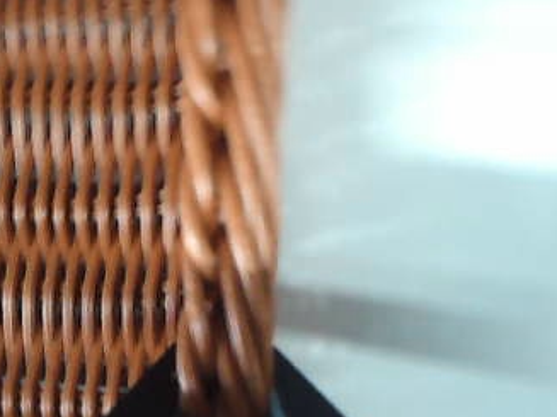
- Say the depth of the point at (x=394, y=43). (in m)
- 0.174 m
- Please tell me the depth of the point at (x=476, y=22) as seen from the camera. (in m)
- 0.169 m
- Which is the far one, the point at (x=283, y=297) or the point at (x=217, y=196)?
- the point at (x=283, y=297)
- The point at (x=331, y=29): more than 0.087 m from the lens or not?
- yes
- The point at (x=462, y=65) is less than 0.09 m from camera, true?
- no
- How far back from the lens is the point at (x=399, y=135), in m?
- 0.173 m
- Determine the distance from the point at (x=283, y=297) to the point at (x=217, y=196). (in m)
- 0.075 m
